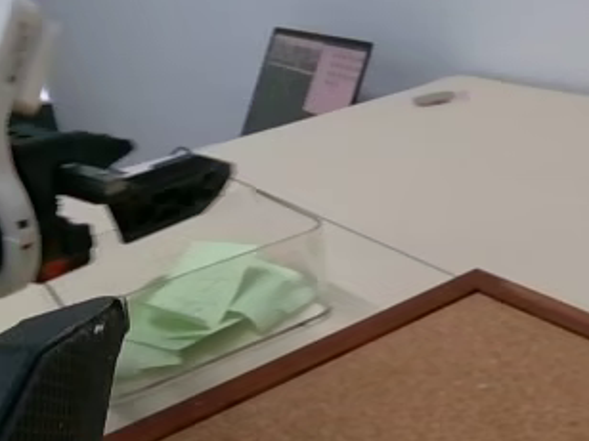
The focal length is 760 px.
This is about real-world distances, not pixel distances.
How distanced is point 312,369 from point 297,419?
0.04m

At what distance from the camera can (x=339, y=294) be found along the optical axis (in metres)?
0.45

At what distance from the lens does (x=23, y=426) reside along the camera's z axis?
6.8cm

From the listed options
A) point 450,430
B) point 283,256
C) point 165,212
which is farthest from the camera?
point 283,256

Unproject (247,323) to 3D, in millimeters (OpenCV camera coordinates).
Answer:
(-26, 59, 421)

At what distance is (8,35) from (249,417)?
0.604 feet

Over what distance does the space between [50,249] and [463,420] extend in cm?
18.5

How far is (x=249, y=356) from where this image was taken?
0.39m

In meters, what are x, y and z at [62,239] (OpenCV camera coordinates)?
(-0.098, 0.008, 0.316)

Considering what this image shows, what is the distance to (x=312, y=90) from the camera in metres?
1.11

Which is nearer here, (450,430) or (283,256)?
(450,430)

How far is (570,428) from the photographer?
289 mm

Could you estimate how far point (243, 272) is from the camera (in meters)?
0.44

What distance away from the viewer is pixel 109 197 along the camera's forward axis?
31.1 cm

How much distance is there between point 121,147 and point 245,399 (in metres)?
0.13

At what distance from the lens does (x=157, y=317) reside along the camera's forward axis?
432mm

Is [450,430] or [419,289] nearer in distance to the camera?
[450,430]

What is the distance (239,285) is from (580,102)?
49.4 cm

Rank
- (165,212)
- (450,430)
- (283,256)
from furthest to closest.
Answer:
(283,256)
(165,212)
(450,430)

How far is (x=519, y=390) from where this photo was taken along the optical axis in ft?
1.04

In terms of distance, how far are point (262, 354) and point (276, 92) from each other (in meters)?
0.85

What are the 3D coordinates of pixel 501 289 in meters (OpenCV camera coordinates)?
(0.111, 0.037, 0.398)

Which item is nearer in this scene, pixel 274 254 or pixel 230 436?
pixel 230 436
